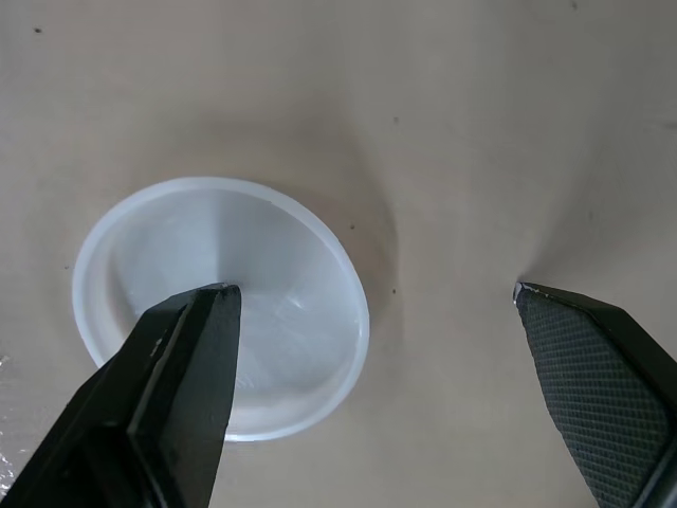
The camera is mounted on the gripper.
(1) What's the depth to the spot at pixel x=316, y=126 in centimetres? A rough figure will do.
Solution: 9
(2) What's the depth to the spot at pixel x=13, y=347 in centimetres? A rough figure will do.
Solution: 11
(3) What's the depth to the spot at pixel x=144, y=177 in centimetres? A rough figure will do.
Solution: 9
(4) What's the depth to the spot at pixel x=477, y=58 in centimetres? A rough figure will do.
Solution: 8
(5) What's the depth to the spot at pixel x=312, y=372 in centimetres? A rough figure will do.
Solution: 11
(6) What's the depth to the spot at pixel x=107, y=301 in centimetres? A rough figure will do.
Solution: 10
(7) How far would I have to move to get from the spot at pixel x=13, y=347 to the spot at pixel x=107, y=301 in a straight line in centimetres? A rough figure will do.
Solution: 4
